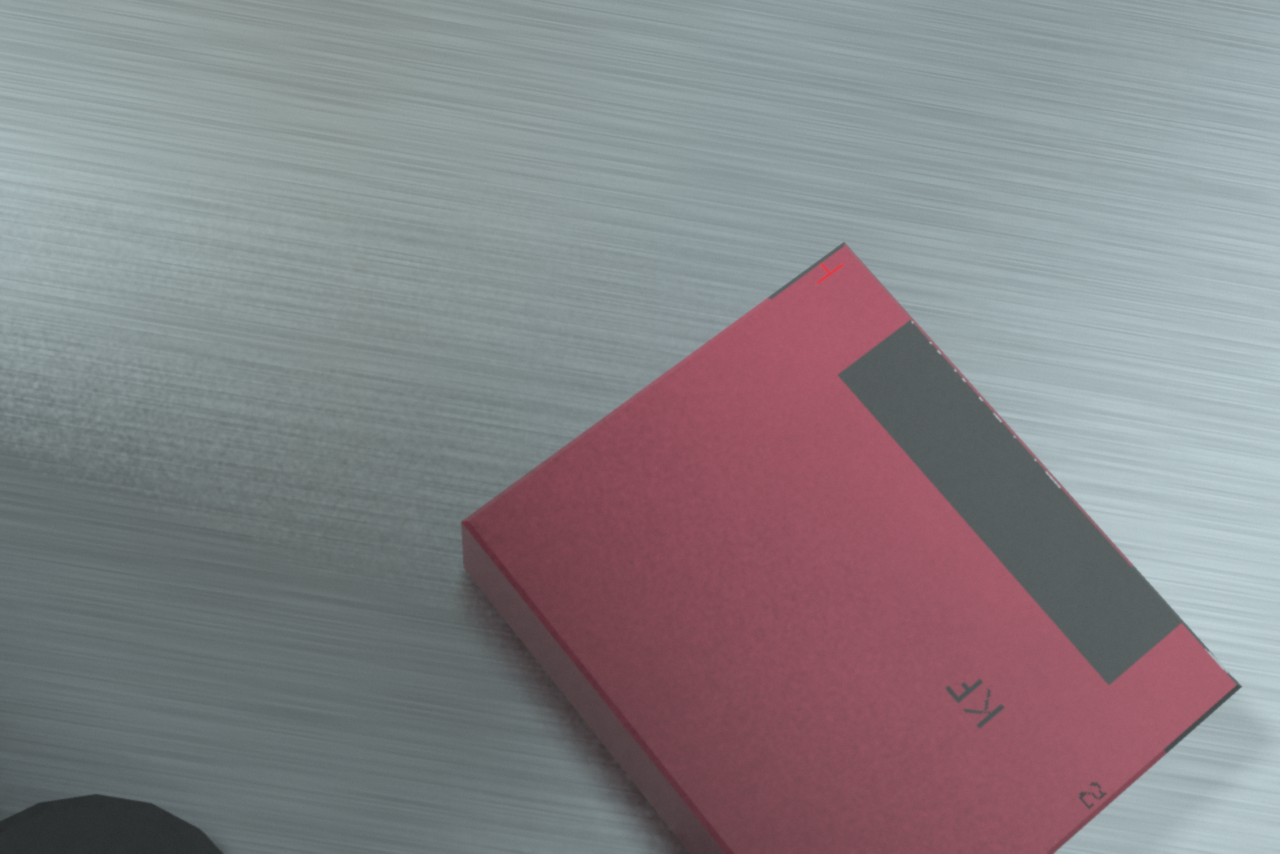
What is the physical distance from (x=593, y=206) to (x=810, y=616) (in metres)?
0.09

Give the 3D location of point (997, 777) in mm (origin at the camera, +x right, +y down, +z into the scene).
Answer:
(50, 49, 256)

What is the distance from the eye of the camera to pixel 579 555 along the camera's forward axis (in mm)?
263

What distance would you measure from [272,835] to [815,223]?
133mm

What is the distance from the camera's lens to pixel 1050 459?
0.30m

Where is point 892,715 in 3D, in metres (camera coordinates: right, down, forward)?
(0.035, 0.040, 0.258)

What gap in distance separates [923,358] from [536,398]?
6.3 cm

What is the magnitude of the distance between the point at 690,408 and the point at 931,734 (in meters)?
0.06

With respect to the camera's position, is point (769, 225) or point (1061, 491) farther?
point (769, 225)

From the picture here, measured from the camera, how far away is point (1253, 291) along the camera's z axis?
31.5 cm

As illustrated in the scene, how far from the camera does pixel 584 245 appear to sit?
12.14 inches

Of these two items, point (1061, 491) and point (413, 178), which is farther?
point (413, 178)

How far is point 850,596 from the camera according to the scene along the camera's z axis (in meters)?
0.26

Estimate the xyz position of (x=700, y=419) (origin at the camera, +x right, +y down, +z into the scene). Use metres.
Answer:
(0.009, -0.001, 0.271)

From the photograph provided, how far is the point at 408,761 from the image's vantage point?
277 millimetres

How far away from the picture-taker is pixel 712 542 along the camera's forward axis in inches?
10.42

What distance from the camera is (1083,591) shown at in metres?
0.27

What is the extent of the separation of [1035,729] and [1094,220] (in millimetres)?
100

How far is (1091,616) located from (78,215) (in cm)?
17.3

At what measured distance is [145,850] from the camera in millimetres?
261
